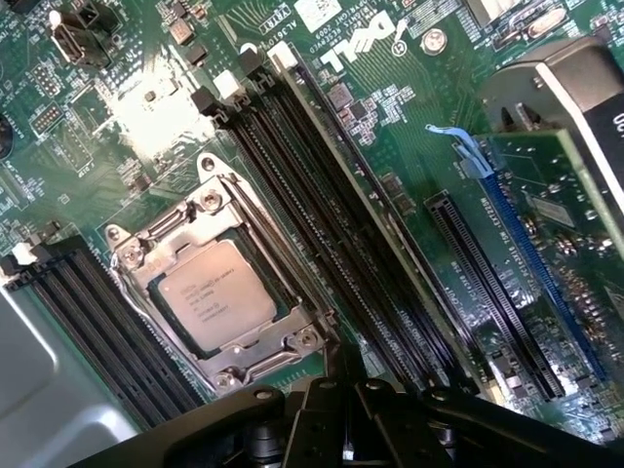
Input: Tell me how far into the scene the cpu at pixel x=216, y=300 sits, measured from the camera. Measure in centimetres.
Output: Seen from the camera, the cpu at pixel x=216, y=300 lies at a depth of 16.1 cm.
Input: Tell me how far into the scene the green motherboard at pixel x=391, y=126 sits, measured from the camera. Measure in centimetres.
Output: Seen from the camera, the green motherboard at pixel x=391, y=126 lies at a depth of 13.9 cm.
Input: Tell me how far into the scene pixel x=442, y=99 sits, measured from the camera. Measure in centimetres.
Output: Seen from the camera, pixel x=442, y=99 lies at a depth of 13.4 cm.
Input: Tell me how far into the scene pixel x=183, y=95 sits, measured from the camera. Measure in centimetres.
Output: Seen from the camera, pixel x=183, y=95 lies at a depth of 14.9 cm.
Input: Tell me how far into the scene pixel x=398, y=290 sits, measured from the camera. Measure in centimetres.
Output: Seen from the camera, pixel x=398, y=290 lies at a depth of 15.0 cm.
